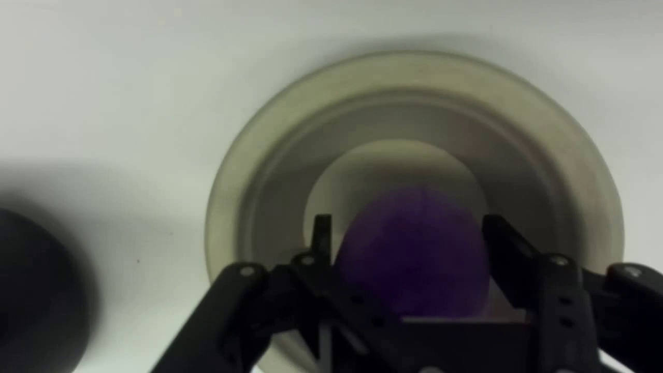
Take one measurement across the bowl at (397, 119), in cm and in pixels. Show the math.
Real size: about 15.4 cm
Opposite edges: (220, 168), (602, 158)
Apparent size = sqrt((602 - 220)^2 + (168 - 158)^2) = 382 px
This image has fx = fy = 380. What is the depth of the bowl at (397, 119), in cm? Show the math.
Depth = focal length * real size / apparent size = 380 * 15.4 / 382 = 15.3 cm
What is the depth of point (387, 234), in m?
0.142
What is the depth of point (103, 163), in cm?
19.4
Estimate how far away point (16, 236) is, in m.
0.187
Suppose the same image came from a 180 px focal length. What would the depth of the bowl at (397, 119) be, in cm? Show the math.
Depth = focal length * real size / apparent size = 180 * 15.4 / 382 = 7.3 cm
